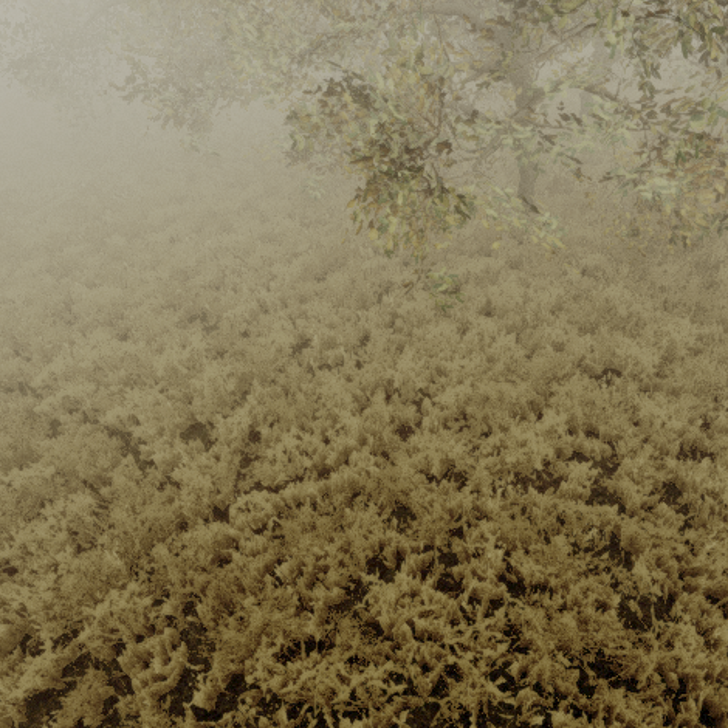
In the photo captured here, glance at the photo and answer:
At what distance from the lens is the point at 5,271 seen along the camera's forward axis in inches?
431

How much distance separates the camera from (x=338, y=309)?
335 inches

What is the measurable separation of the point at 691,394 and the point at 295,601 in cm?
534

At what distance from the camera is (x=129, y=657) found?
4.89 meters

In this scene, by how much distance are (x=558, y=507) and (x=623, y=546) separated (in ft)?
2.64

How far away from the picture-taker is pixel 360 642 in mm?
4636

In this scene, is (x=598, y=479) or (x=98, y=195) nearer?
(x=598, y=479)

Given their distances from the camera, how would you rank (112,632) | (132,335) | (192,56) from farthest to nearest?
(192,56), (132,335), (112,632)

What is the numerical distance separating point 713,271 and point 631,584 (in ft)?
19.3

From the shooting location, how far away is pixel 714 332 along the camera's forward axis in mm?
6774

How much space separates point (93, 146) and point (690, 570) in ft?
64.0

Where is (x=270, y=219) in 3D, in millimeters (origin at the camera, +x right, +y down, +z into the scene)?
(-2147, -3384, 11647)

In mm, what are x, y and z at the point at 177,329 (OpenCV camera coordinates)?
(-3186, -608, 8763)

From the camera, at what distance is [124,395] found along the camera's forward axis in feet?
23.7

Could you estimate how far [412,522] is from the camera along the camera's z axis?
216 inches

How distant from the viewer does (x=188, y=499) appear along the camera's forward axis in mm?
5943

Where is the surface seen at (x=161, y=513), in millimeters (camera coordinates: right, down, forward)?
(-2223, 1656, 5704)

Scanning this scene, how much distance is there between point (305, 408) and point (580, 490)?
3566 mm

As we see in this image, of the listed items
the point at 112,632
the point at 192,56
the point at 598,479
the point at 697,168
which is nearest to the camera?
the point at 112,632

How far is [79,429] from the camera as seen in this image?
713cm

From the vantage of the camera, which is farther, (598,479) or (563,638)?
(598,479)

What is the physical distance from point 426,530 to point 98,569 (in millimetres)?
3501
